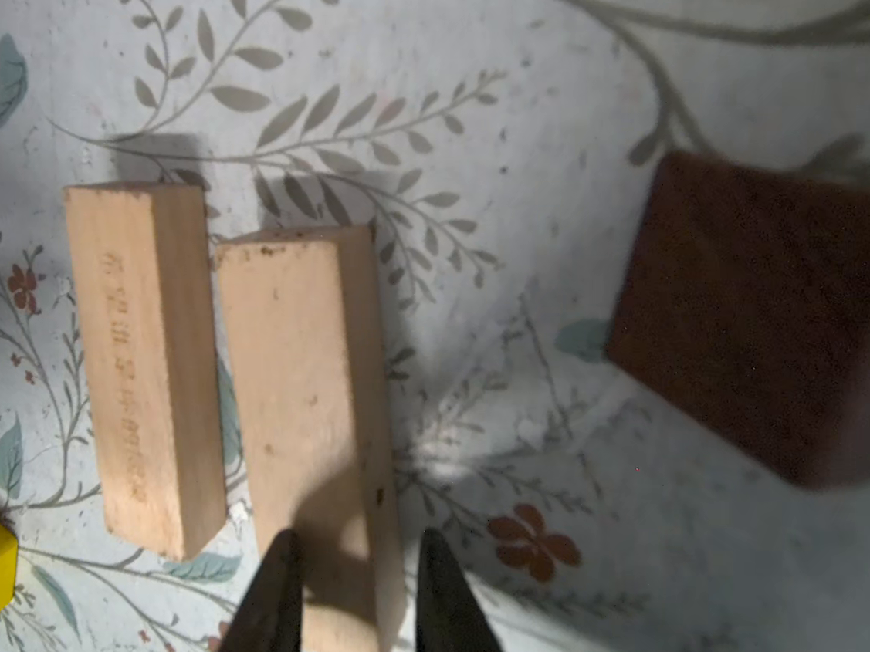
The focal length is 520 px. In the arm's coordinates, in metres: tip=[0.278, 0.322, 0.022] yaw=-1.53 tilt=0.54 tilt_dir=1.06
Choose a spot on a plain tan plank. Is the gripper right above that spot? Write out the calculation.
Plain tan plank: at (312, 420)
Going straight down, the gripper lands at: (354, 560)
Offset right in the picture ≈ -0.006 m
Offset up in the picture ≈ 0.026 m
Picture right, in the arm's axes = (cos(yaw), sin(yaw)) = (cos(-1.53), sin(-1.53)) = (0.041, -0.999)
Picture up, in the arm's axes = (-sin(yaw), cos(yaw)) = (0.999, 0.041)
Move = offset right * picture right + offset up * picture up = -0.006 * (0.041, -0.999) + 0.026 * (0.999, 0.041) = (0.026, 0.007) m
New position = tip + move = (0.278, 0.322) + (0.026, 0.007) = (0.304, 0.329) m
Distance to move = sqrt(0.026^2 + 0.007^2) = 0.027 m
Lined up (within 0.02 m)? 0.027 >= 0.02, so no
